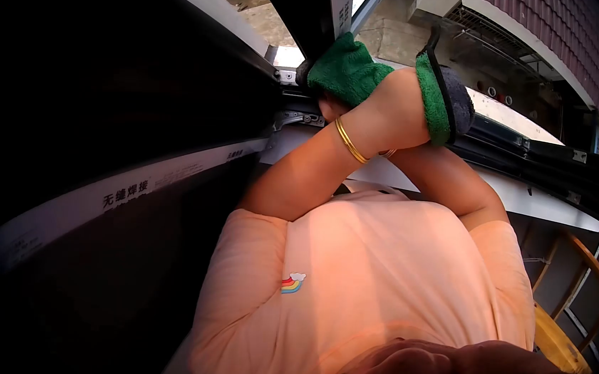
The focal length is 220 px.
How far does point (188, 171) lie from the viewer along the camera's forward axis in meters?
0.197

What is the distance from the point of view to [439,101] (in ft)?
0.523

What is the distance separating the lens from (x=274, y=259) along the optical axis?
225 mm

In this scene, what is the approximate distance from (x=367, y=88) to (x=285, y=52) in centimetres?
28.7

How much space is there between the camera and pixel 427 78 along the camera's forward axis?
0.165m

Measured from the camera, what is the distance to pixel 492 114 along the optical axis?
351mm

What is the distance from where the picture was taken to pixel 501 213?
21.4 centimetres

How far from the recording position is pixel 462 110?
16.7cm

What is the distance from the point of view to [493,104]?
349mm

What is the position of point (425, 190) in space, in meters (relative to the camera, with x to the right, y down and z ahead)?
(0.186, 0.006, 0.287)

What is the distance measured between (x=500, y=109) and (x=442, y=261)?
0.471 metres

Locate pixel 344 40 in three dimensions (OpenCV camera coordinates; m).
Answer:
(0.053, -0.185, 0.226)

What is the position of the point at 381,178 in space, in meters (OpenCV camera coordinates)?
(0.178, -0.017, 0.453)

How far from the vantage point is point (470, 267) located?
0.172m
